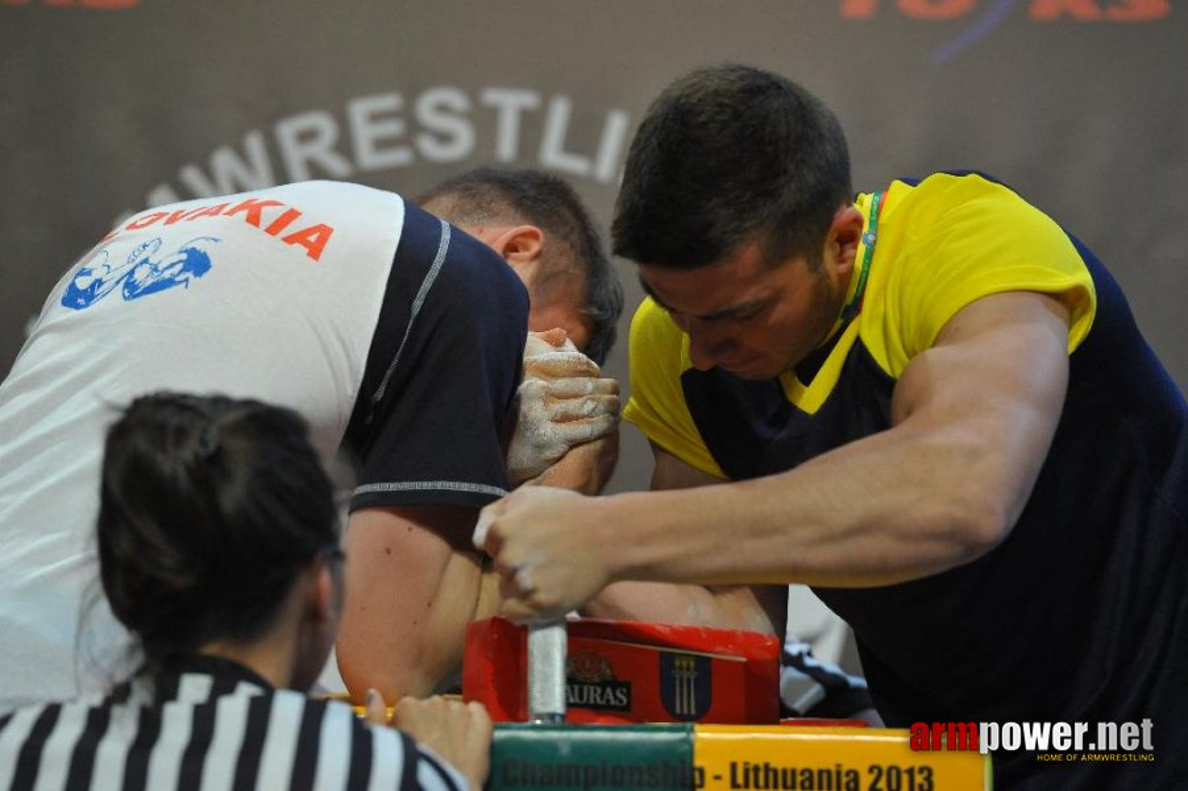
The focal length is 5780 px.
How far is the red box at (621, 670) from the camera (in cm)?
377.9
